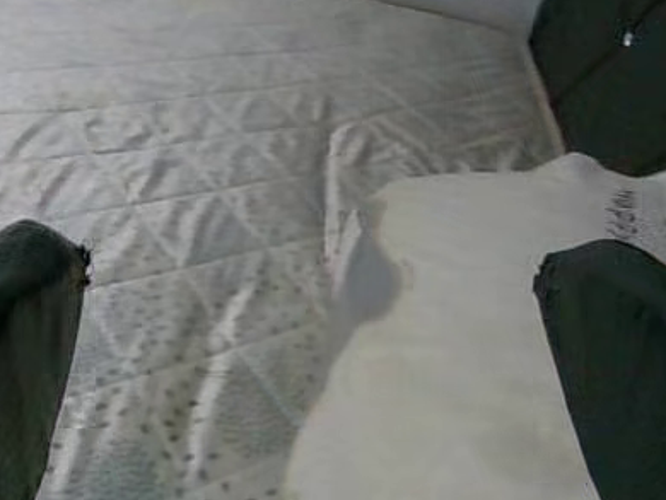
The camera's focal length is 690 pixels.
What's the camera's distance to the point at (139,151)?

Approximately 29.2 inches

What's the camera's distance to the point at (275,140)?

Approximately 32.5 inches

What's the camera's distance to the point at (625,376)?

Approximately 3.4 inches

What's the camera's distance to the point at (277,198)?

Approximately 29.2 inches

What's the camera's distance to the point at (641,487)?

Approximately 3.3 inches

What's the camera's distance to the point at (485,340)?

Approximately 16.5 inches

